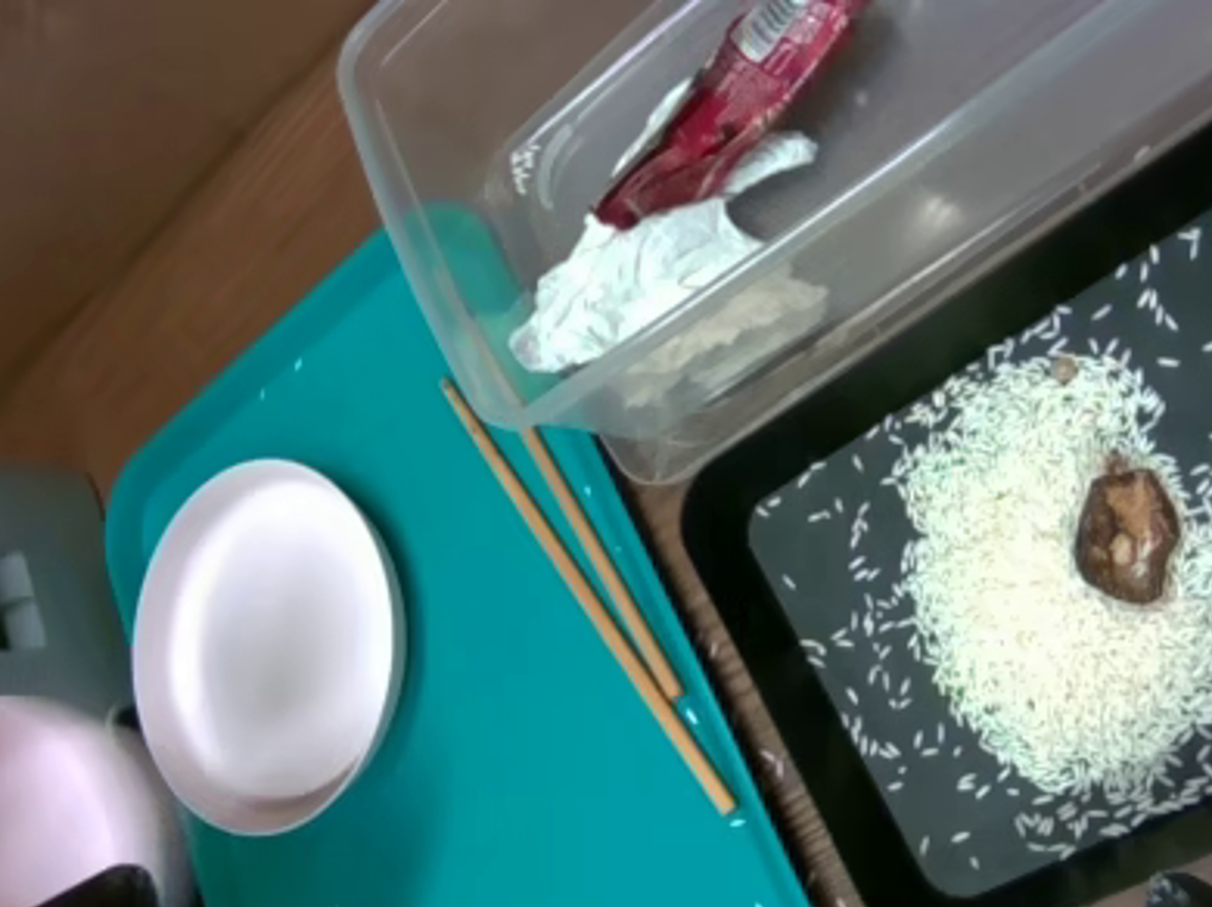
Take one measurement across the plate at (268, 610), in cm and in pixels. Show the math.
Physical size ≈ 18.4 cm
Edges: (268, 461), (268, 834)
Size in pixels = 834 − 461 = 373 px
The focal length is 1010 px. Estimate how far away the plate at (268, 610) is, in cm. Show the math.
Distance from the camera = focal length × physical size ÷ size in pixels = 1010 × 18.4 ÷ 373 = 49.8 cm
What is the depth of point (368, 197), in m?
0.522
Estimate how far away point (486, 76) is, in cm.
42.4
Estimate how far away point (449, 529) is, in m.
0.472
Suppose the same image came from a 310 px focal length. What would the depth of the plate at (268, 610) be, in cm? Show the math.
Distance from the camera = focal length × physical size ÷ size in pixels = 310 × 18.4 ÷ 373 = 15.3 cm
